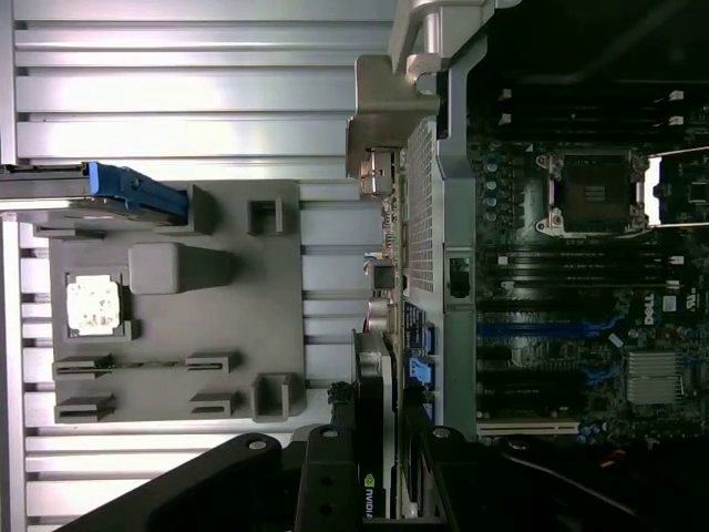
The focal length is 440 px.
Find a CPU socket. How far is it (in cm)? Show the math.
Pixel: (594, 194)
Edge pixels: (547, 193), (643, 193)
Size in the image = 643 - 547 = 96 px
Physical size ~ 8.2 cm
Distance from the camera = focal length * physical size / size in the image = 440 * 8.2 / 96 = 37.6 cm
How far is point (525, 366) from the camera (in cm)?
37.2
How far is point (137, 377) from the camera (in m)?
0.378
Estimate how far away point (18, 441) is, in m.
0.387
